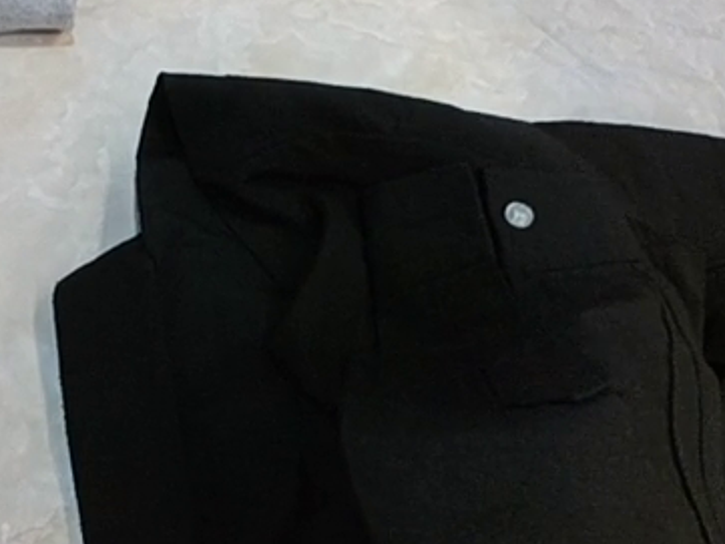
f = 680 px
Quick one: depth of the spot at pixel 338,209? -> 25.5cm
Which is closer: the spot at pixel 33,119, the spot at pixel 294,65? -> the spot at pixel 33,119
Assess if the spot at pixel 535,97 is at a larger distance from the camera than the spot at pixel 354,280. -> yep
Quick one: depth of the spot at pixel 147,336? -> 21.7cm
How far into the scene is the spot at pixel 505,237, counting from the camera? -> 23.4cm
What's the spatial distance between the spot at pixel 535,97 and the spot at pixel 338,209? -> 15.1cm
